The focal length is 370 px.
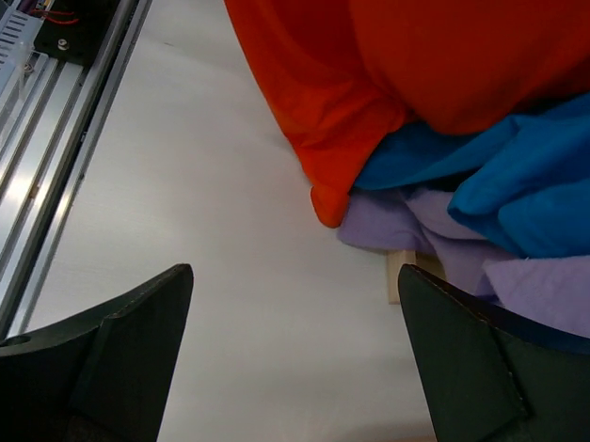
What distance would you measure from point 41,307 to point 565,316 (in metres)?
0.457

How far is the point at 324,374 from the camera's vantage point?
443 mm

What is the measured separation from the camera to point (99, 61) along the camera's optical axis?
504 mm

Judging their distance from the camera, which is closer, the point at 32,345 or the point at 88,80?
the point at 32,345

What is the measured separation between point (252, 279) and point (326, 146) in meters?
0.186

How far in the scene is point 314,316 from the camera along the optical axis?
465 millimetres

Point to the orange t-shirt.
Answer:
(407, 71)

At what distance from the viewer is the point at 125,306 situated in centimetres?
9.9

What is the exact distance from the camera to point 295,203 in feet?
1.681

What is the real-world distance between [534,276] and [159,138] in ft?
1.463

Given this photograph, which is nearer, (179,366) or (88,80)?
(179,366)

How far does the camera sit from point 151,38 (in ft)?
1.773

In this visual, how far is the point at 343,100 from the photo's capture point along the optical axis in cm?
40.1

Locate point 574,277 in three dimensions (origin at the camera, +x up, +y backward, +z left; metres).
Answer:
(-0.030, -0.193, -0.149)

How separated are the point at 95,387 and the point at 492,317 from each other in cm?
9.3

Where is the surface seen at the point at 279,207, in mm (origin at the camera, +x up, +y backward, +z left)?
(19, -503, 20)

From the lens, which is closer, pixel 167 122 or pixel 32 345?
pixel 32 345

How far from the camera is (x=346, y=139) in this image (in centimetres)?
43.2
